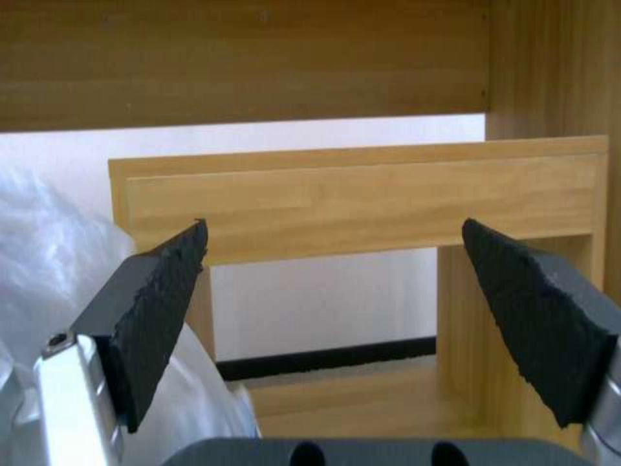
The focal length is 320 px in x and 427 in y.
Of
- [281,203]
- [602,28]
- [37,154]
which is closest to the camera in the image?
[281,203]

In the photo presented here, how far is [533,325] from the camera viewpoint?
0.090 m

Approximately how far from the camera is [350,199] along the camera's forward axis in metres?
0.362

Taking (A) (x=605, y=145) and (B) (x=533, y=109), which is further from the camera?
(B) (x=533, y=109)

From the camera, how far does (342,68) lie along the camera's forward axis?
677 mm

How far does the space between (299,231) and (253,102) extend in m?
0.388

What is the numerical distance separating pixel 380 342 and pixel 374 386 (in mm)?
340

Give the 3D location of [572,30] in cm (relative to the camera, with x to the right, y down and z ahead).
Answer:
(41.7, -24.4, 49.8)

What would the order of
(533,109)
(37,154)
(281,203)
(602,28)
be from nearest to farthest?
(281,203)
(602,28)
(533,109)
(37,154)

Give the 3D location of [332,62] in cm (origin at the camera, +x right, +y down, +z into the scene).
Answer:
(4.3, -27.6, 67.3)

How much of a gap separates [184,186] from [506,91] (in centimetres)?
65.7

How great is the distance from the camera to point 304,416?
700 mm

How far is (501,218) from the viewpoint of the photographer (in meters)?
0.386

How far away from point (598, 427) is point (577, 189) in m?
0.424

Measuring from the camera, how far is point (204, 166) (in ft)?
1.112

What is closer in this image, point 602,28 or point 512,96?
point 602,28

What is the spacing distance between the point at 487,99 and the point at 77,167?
1109 mm

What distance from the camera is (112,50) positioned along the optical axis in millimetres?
623

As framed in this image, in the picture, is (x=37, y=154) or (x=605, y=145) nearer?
(x=605, y=145)

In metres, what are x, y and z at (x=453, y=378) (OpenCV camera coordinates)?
(0.337, 0.259, 0.746)

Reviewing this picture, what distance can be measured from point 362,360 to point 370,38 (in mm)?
781

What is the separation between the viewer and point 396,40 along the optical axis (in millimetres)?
681

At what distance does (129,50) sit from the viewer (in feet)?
2.057
